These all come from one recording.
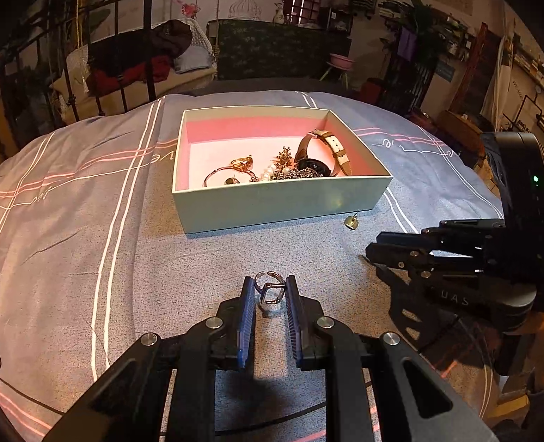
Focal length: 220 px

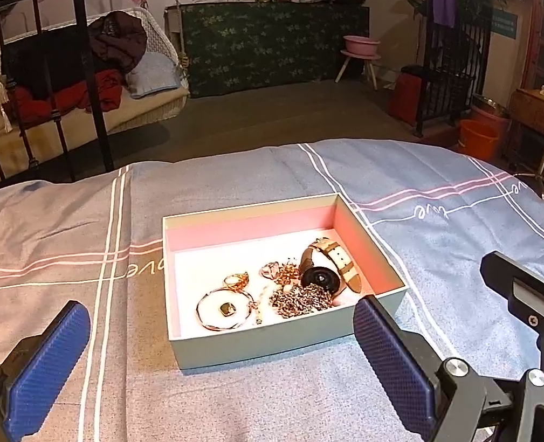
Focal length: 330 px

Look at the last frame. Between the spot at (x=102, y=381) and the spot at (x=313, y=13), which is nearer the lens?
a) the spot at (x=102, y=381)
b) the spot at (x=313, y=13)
a) the spot at (x=102, y=381)

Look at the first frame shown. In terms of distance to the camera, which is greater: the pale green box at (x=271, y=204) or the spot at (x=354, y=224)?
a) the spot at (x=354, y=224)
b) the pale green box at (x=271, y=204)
a) the spot at (x=354, y=224)

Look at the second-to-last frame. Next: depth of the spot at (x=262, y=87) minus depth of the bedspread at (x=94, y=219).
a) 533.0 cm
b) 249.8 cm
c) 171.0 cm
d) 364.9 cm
c) 171.0 cm

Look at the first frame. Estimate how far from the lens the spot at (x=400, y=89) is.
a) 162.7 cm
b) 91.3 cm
a) 162.7 cm

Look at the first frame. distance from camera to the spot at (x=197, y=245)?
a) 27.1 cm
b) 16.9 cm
b) 16.9 cm

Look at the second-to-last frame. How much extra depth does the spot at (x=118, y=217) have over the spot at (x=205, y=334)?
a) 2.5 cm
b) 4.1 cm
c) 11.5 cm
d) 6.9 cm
c) 11.5 cm

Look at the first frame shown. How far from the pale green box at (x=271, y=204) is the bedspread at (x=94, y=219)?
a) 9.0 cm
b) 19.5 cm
b) 19.5 cm

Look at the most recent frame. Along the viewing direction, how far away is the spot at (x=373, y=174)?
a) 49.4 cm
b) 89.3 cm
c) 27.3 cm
a) 49.4 cm

